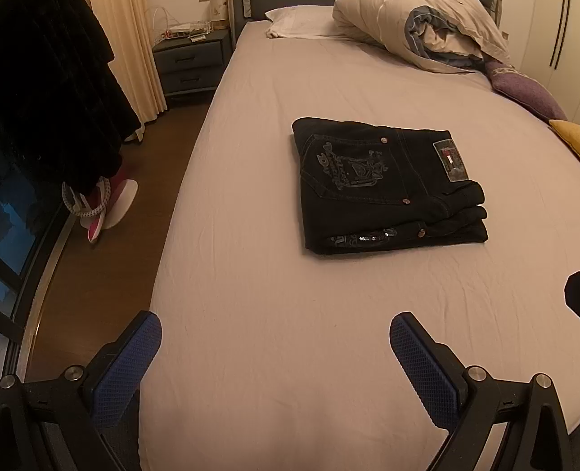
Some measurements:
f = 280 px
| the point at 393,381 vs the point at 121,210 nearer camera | the point at 393,381 |
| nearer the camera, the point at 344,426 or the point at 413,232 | the point at 344,426 |
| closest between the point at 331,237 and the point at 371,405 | the point at 371,405 |
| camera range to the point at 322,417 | 20 cm |
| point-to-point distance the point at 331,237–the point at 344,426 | 19 cm |
